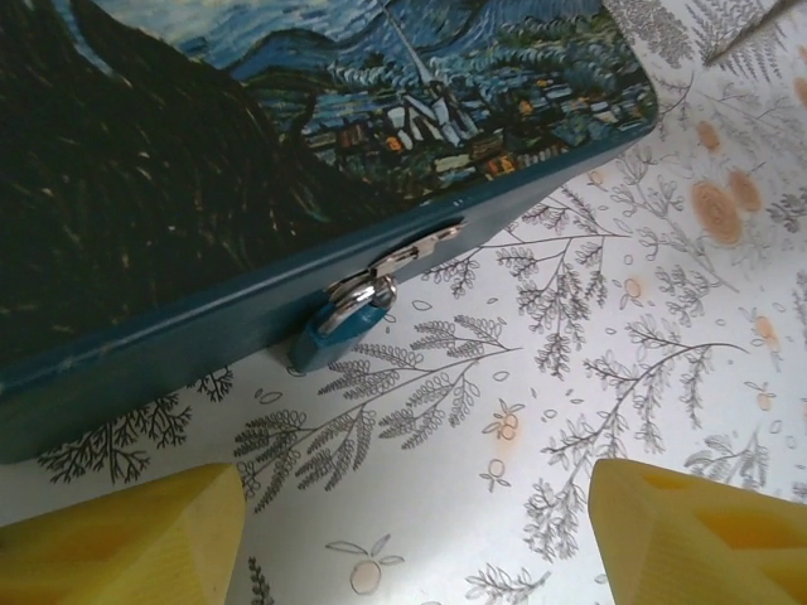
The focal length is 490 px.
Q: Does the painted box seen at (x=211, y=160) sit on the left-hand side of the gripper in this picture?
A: yes
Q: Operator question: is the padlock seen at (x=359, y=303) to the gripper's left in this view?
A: yes
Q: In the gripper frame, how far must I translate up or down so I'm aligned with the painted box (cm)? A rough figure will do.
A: 6 centimetres up.
